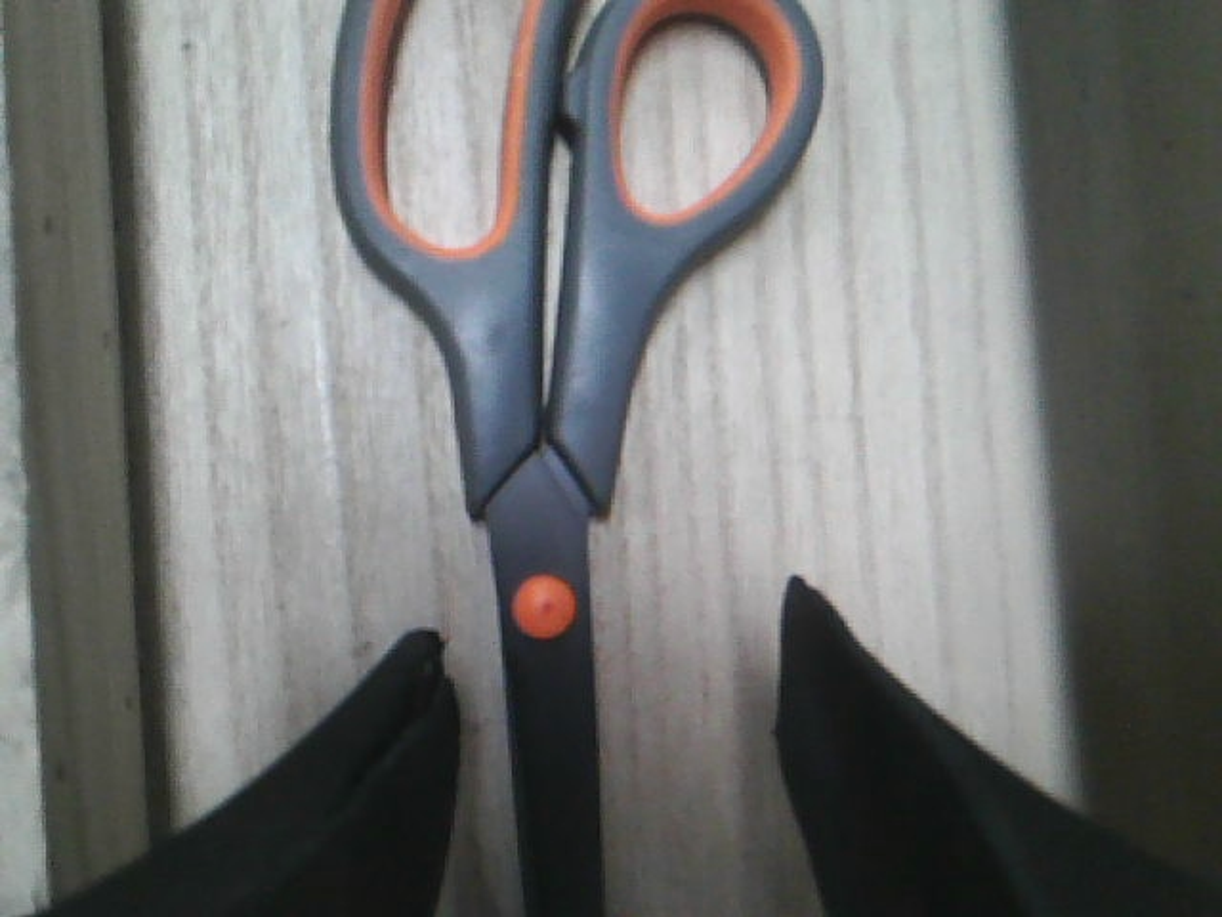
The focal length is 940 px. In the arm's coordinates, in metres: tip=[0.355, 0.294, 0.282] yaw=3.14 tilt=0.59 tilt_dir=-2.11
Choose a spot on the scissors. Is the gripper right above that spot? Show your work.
Scissors: pixel (541, 459)
Where the gripper would land: (556, 667)
Offset right in the picture ≈ -0.003 m
Offset up in the picture ≈ 0.033 m
Picture right, in the arm's axes = (cos(yaw), sin(yaw)) = (cos(3.14), sin(3.14)) = (-1.000, 0.002)
Picture up, in the arm's axes = (-sin(yaw), cos(yaw)) = (-0.002, -1.000)
Move = offset right · picture right + offset up · picture up = -0.003 · (-1.000, 0.002) + 0.033 · (-0.002, -1.000) = (0.003, -0.033) m
Target = tip + move = (0.355, 0.294) + (0.003, -0.033) = (0.358, 0.261) m
Length of the move = √(0.003² + (-0.033)²) = 0.033 m
Lined up (within 0.02 m)? 0.033 ≥ 0.02, so no
